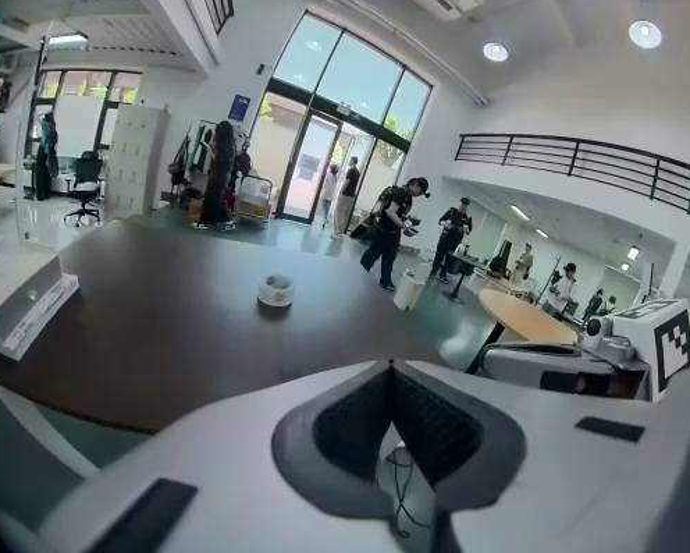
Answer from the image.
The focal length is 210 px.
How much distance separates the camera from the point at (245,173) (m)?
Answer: 3.52
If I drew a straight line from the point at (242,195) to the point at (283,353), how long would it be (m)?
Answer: 3.72
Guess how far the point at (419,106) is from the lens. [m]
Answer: 4.47
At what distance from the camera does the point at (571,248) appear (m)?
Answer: 3.65
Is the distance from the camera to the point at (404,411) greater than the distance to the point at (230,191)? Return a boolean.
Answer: false
